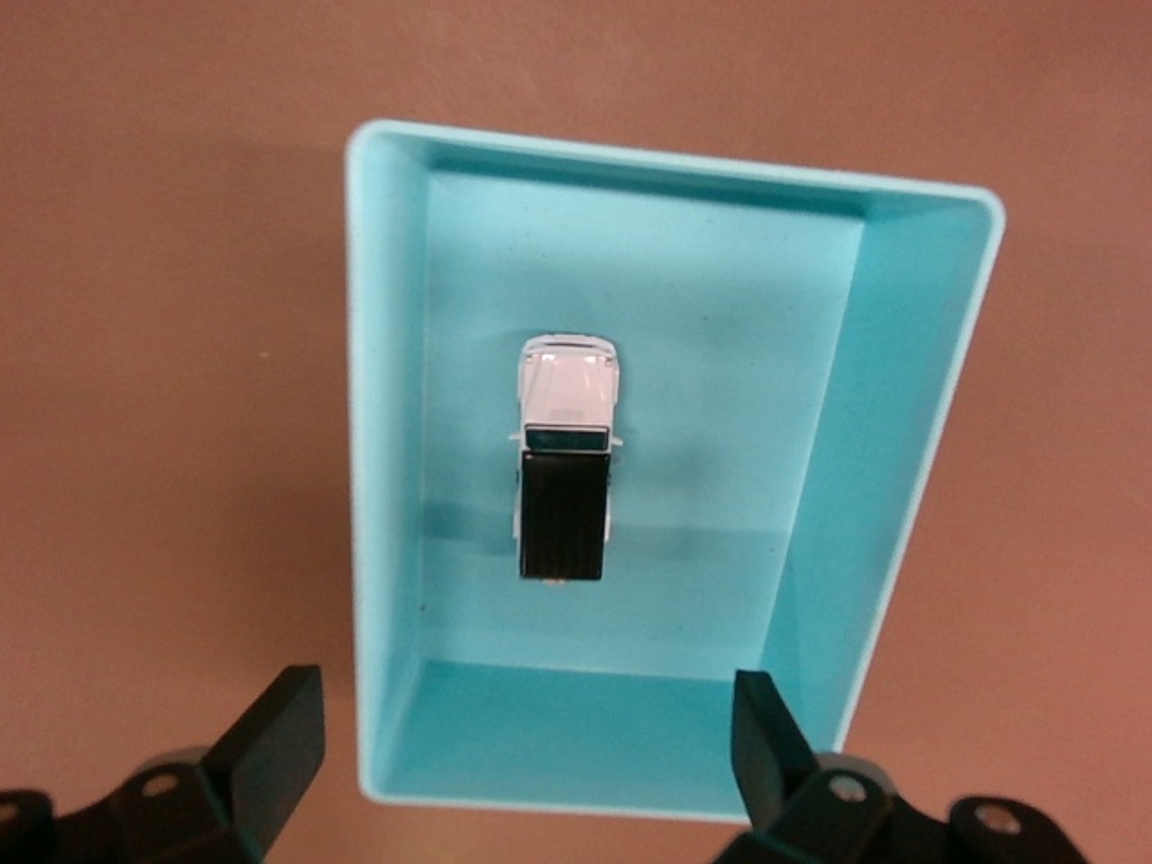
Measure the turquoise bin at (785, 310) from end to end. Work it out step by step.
Physical size ≈ 23.8 cm
Edges: (351, 457), (911, 520)
Size in pixels = sqrt((911 - 351)^2 + (520 - 457)^2) = 564 px
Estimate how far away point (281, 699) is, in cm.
13.2
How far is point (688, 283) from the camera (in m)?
0.36
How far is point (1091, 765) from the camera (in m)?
0.49
